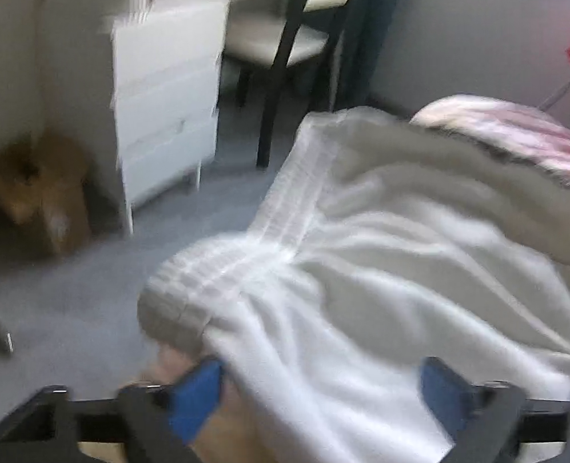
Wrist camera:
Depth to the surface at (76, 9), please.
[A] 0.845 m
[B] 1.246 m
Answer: A
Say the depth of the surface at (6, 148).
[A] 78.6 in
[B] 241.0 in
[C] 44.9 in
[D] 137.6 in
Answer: C
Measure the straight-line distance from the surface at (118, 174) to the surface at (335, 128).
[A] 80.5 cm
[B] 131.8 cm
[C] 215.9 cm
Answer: A
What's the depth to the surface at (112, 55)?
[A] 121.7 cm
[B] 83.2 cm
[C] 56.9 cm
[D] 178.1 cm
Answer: B
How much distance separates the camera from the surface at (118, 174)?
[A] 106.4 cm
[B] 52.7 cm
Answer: A
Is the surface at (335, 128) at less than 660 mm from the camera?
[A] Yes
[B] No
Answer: A
